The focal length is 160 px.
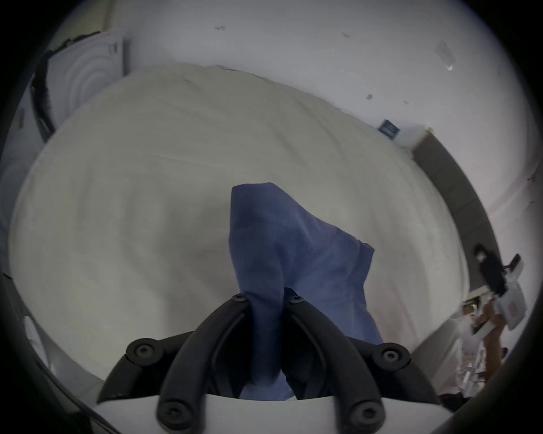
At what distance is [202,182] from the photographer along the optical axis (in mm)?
224

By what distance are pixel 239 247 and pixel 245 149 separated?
0.744 ft

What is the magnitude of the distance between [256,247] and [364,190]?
14.03 inches

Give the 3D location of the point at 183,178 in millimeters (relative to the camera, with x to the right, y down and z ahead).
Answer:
(-133, -60, 217)

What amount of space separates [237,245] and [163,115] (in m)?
0.373

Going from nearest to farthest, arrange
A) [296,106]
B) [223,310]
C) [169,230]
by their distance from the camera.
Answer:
[223,310], [169,230], [296,106]

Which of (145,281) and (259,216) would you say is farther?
(145,281)

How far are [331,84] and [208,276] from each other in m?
1.114

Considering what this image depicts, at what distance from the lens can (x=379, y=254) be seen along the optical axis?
27.2cm

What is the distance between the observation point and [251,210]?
12.0cm

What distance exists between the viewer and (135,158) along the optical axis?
0.202 metres

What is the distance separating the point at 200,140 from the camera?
0.859 ft

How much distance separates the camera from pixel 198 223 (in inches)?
7.70

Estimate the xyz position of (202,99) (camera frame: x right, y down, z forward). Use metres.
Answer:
(-0.191, -0.329, 0.339)

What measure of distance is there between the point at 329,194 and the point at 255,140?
0.186 m

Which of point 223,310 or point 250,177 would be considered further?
point 250,177

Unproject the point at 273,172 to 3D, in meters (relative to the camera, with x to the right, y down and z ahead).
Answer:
(0.003, -0.080, 0.276)

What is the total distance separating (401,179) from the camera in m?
0.523

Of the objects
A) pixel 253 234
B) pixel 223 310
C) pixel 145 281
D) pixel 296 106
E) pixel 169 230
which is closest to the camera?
pixel 223 310

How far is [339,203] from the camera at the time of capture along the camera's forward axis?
0.299m

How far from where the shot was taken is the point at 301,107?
0.514 m

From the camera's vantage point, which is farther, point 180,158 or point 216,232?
point 180,158

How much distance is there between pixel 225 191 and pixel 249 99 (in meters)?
0.386
